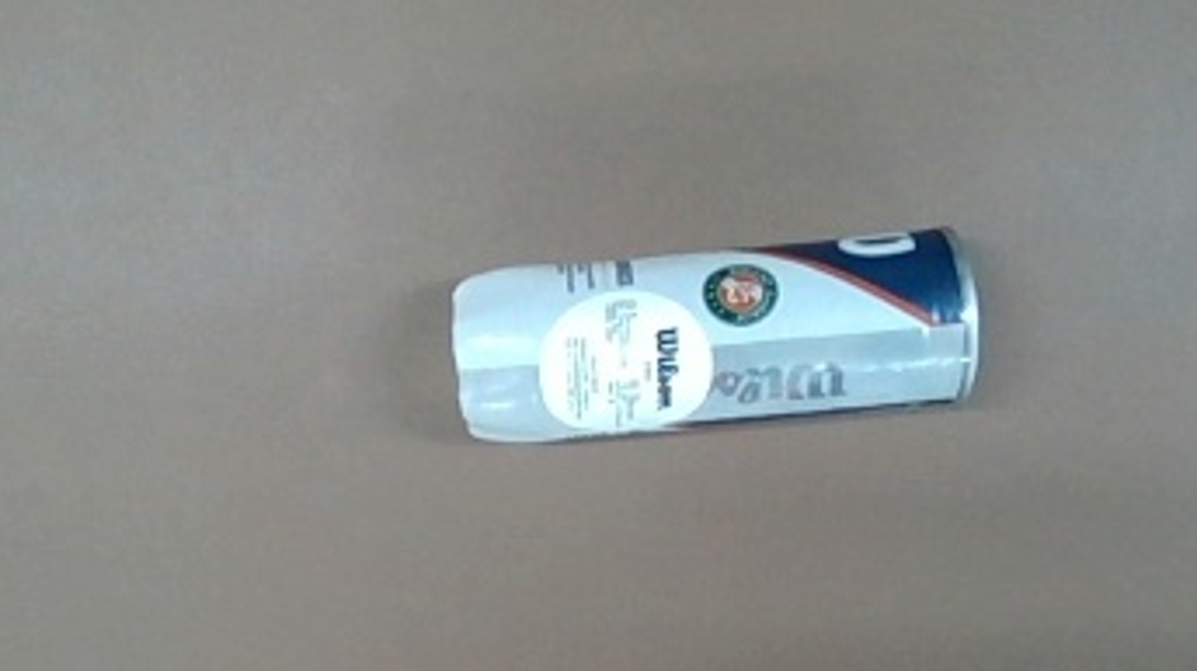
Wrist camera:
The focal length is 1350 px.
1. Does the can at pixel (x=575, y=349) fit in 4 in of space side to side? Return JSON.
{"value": true}
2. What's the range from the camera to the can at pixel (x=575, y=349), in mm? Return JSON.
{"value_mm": 546}
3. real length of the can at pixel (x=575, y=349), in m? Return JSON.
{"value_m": 0.21}
